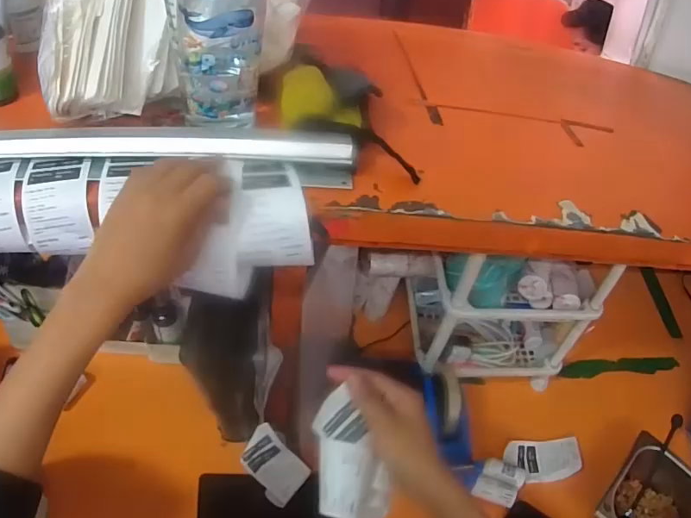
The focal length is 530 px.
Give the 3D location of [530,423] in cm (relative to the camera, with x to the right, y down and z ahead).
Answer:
(28.7, 24.1, 73.9)

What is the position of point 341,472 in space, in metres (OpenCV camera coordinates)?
(0.001, 0.155, 0.367)

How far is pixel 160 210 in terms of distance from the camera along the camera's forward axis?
326 mm

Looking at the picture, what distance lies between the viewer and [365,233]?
404 millimetres

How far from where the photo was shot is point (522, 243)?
423mm

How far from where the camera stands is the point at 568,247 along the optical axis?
42.7 cm

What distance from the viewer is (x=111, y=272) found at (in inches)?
12.32

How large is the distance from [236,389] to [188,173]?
0.307 metres

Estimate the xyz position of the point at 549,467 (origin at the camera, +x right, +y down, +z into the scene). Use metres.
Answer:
(0.300, 0.287, 0.673)

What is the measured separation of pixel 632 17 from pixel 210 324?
33.37 inches

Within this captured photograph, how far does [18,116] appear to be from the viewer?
0.469 meters

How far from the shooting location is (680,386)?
78.6 centimetres

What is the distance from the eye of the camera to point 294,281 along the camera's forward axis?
0.479 meters

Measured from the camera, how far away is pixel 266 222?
385 mm
